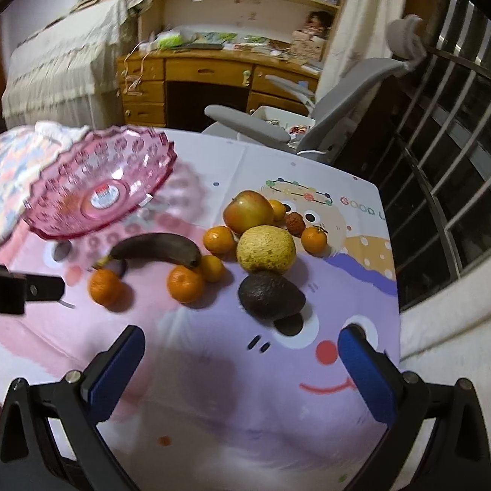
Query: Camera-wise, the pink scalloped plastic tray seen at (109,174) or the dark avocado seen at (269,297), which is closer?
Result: The dark avocado.
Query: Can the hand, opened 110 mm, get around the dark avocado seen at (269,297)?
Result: Yep.
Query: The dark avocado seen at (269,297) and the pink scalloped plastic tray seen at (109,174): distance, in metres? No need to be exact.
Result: 0.37 m.
